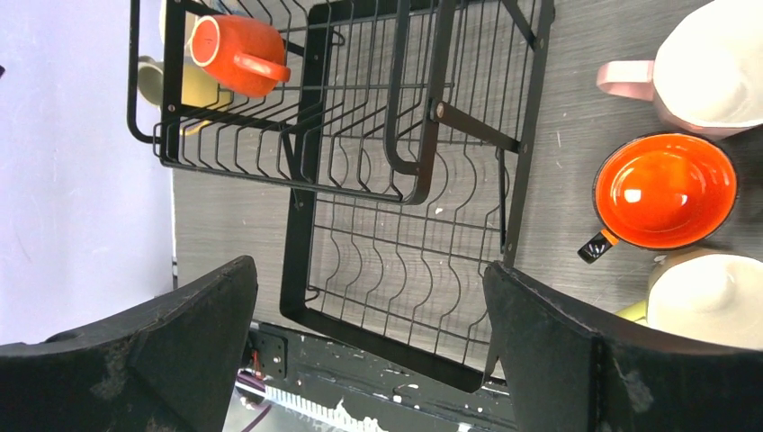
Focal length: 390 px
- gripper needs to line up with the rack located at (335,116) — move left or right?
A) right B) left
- B
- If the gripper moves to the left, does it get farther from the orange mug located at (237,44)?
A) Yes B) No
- B
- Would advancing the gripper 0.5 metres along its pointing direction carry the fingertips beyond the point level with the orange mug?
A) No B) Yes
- B
